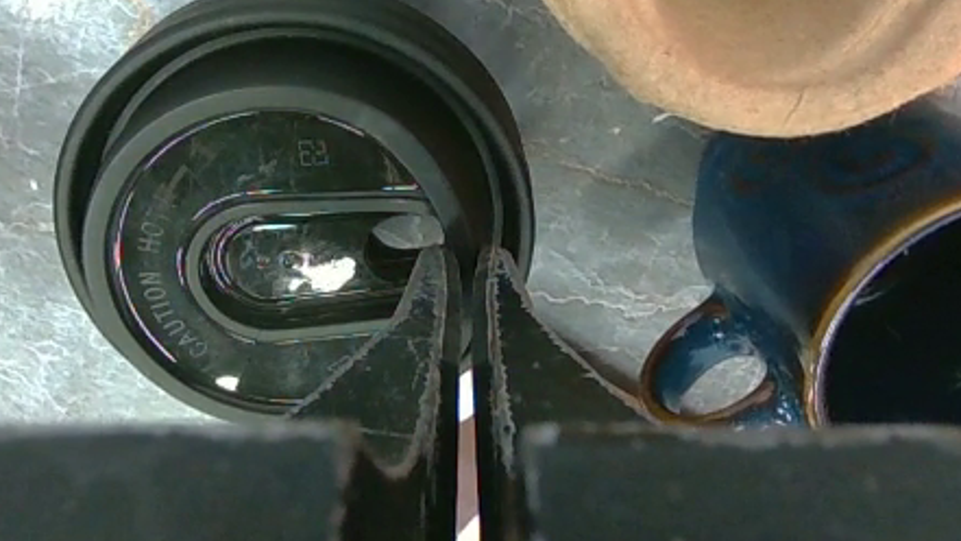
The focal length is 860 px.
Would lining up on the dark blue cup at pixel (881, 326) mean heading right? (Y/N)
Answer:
Y
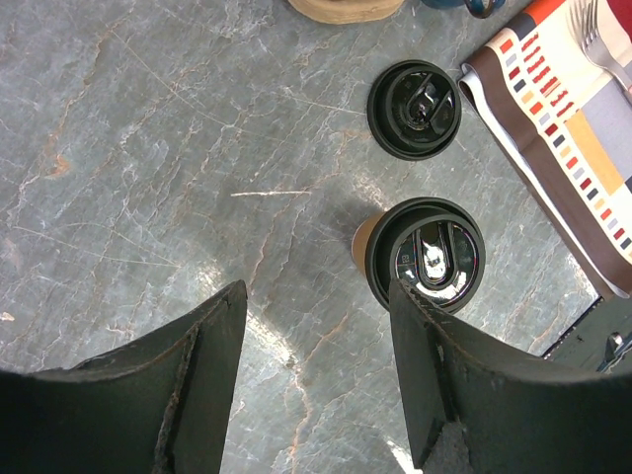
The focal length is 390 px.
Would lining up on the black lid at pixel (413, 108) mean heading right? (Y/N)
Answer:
Y
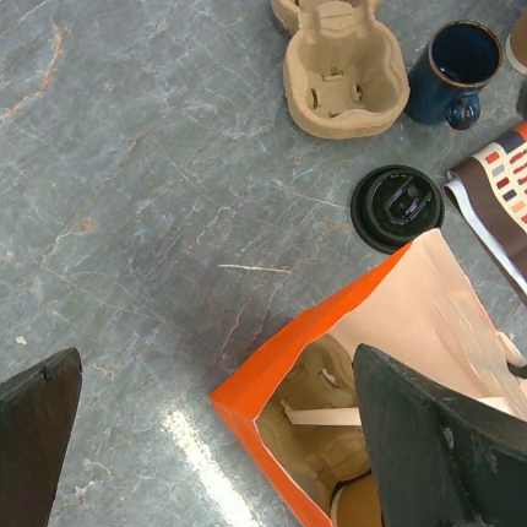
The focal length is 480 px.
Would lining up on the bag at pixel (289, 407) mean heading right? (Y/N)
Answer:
Y
